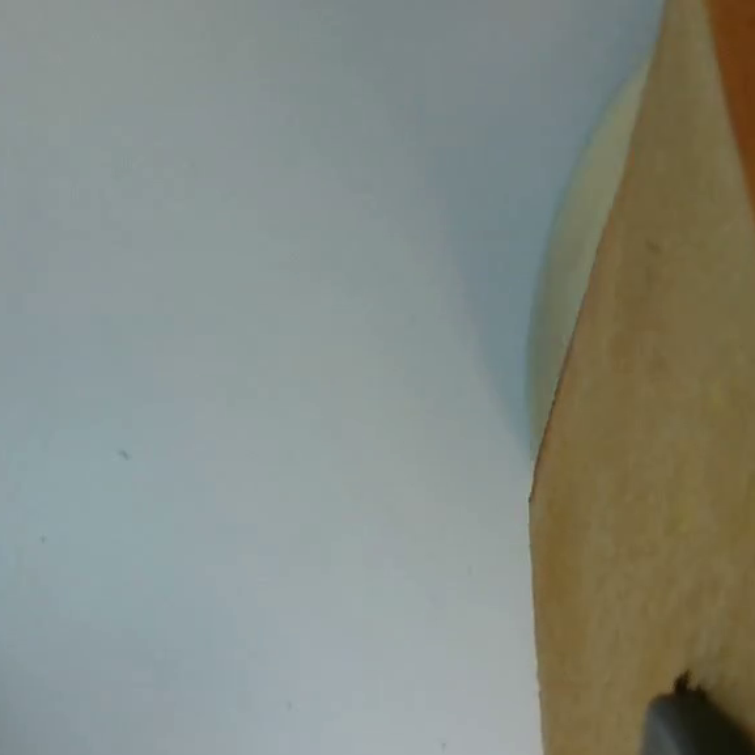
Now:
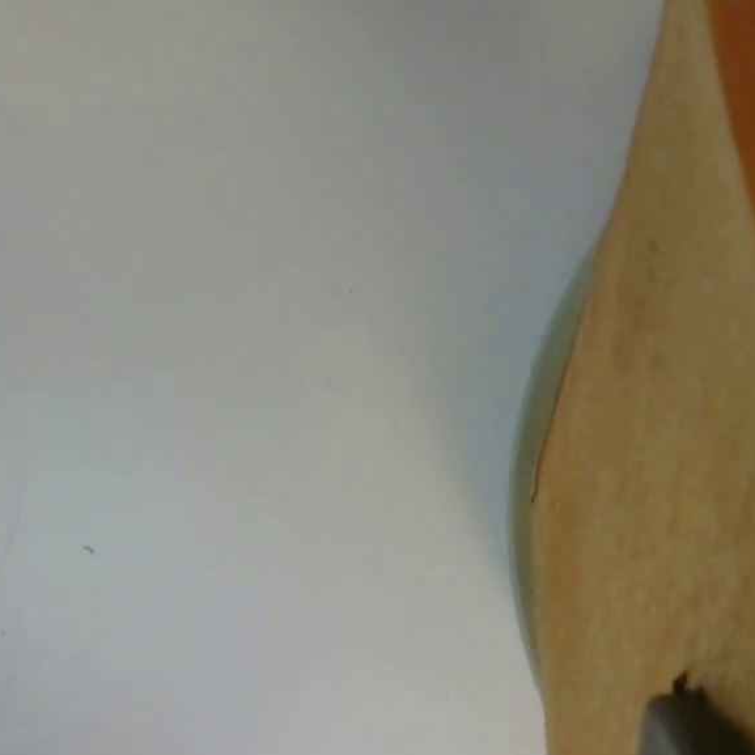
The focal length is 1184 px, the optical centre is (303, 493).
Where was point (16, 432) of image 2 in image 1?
[49, 356]
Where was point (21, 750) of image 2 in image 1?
[63, 653]
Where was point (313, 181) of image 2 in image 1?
[332, 106]
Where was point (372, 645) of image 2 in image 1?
[396, 534]
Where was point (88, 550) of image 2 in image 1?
[123, 463]
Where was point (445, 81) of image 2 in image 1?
out of view
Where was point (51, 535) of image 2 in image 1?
[87, 451]
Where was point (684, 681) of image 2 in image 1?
on the gripper
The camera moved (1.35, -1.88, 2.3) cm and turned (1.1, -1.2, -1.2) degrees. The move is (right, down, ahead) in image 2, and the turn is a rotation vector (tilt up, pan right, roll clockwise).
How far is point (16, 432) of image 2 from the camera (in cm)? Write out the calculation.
In image 1: (49, 356)
Lens distortion: small
Corrected for the turn = (49, 356) rotated by (-1.1, 1.2, 1.2) degrees = (78, 375)
Shift in x = 78 − 16 = 62 px
Pixels from centre = 78 − 303 = -225 px
Depth = (focal length × move right − pixels from centre × move ahead) / shift = (1184 × 1.35 − (-225) × 2.3) / 62 = (1598.4 − (-517.5)) / 62 = 2115.9 / 62 = 34.1 cm
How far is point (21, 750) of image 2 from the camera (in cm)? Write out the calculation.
In image 1: (63, 653)
Lens distortion: small
Corrected for the turn = (63, 653) rotated by (-1.1, 1.2, 1.2) degrees = (85, 671)
Shift in y = 671 − 750 = -79 px
Pixels from centre = 671 − 493 = 178 px
Depth = (focal length × move down − pixels from centre × move ahead) / shift = (1184 × (-1.88) − 178 × 2.3) / (-79) = (-2225.92 − 409.4) / (-79) = -2635.32 / (-79) = 33.4 cm
